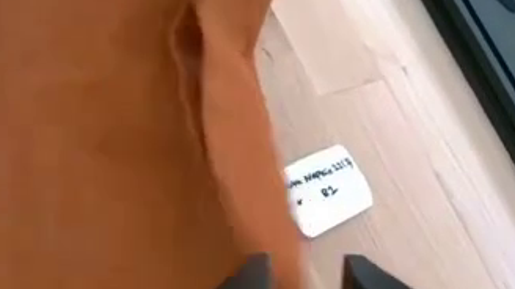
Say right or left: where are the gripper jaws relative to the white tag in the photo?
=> left
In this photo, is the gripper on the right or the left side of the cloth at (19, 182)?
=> right
